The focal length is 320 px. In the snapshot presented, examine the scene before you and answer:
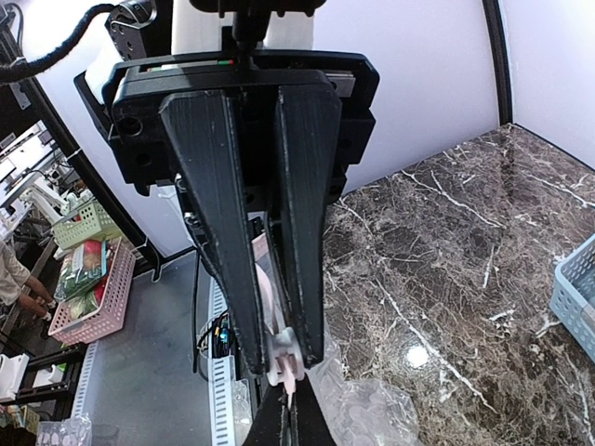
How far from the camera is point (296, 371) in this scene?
0.261 feet

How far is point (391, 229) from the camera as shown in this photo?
57.1cm

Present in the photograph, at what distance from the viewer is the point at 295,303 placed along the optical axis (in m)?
0.082

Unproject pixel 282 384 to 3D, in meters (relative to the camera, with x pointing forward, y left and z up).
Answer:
(0.081, 0.002, -0.044)

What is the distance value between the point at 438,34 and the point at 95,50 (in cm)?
73.2

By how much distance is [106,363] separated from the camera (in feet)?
1.894

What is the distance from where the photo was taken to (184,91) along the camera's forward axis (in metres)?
0.085

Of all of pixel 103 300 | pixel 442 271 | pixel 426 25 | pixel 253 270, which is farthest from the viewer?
pixel 103 300

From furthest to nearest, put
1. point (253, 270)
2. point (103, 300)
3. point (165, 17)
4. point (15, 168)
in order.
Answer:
point (15, 168) > point (103, 300) > point (165, 17) > point (253, 270)

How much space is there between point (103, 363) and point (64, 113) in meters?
0.556

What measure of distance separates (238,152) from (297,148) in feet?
0.054

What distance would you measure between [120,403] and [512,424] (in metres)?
0.631

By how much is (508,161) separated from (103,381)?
0.985 meters

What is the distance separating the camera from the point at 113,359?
1.906ft

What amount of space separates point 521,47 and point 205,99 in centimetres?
80.9

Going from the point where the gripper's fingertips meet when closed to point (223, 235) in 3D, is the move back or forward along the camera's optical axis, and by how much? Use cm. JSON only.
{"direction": "back", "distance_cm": 1.7}

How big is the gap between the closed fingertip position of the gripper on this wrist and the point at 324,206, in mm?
58

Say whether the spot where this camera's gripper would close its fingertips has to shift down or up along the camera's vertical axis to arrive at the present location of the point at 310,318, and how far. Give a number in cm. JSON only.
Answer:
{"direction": "up", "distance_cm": 2.8}

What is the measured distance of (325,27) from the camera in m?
0.542

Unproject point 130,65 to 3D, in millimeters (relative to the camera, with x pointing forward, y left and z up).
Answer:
(90, 54, 54)

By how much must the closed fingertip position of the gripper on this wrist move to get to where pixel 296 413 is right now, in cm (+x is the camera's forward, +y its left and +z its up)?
(-2.5, -0.1, 0.5)

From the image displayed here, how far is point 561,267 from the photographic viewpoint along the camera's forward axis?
0.928ft

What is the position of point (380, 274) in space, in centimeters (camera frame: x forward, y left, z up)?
(50.5, -15.1, -8.4)

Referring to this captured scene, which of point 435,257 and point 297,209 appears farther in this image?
point 435,257

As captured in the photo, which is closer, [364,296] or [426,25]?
[364,296]

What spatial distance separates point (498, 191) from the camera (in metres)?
0.521

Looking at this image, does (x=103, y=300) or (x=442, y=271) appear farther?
(x=103, y=300)
